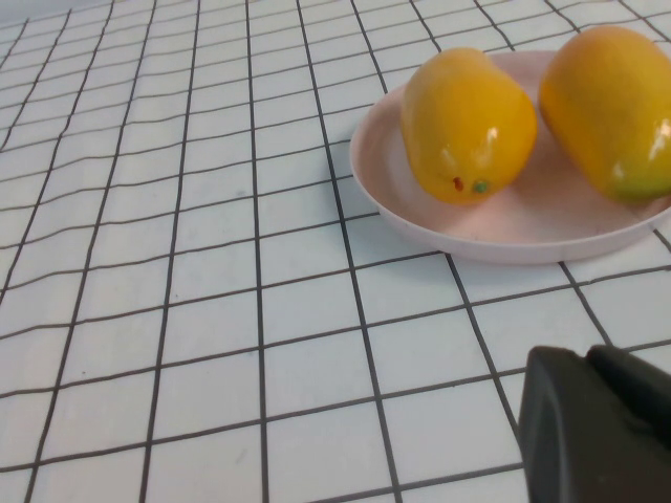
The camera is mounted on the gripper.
Prompt: Now find how far pixel x=520, y=190 is from pixel x=604, y=395. Use cm. No need to be exact. Return JSON.
Response: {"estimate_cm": 27}

Prompt: Is pixel x=141, y=184 more distant from the camera than 100 cm? Return JSON.
Response: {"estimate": false}

Prompt: how much behind pixel x=604, y=395 is pixel x=254, y=349
Use cm. No need to be exact. Return JSON.
Response: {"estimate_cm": 22}

Prompt: Which one is more distant from the lens: pixel x=520, y=190 or pixel x=55, y=89? Return JSON.
Response: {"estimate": "pixel x=55, y=89"}

Prompt: Depth-wise, pixel x=611, y=379 or pixel x=656, y=191: which comes first? Return JSON.
Response: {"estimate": "pixel x=611, y=379"}

Prompt: How far is pixel x=254, y=349 from pixel x=611, y=379? Use cm. No need to be exact. Return JSON.
Response: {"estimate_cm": 23}

